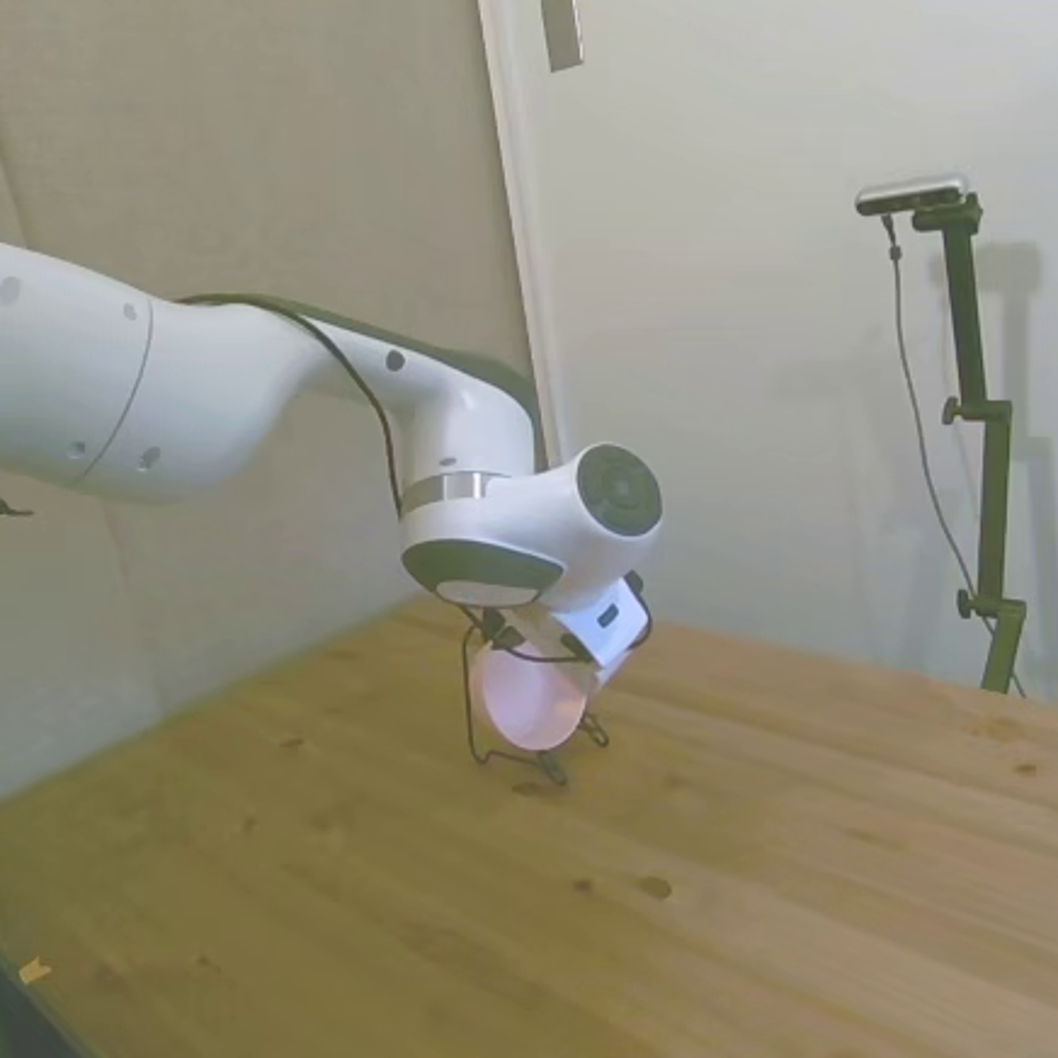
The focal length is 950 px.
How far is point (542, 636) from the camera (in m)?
0.81
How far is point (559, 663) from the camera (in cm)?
82.3
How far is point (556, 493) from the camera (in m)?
0.63
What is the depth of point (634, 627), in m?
0.77
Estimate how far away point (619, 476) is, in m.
0.65
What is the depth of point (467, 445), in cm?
65.2
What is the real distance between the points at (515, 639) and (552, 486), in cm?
28.0
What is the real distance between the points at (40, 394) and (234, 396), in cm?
9.1
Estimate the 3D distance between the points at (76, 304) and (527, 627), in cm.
46.9
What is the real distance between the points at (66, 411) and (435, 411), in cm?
26.2
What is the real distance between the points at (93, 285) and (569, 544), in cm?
31.7
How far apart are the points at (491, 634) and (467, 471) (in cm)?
29.7
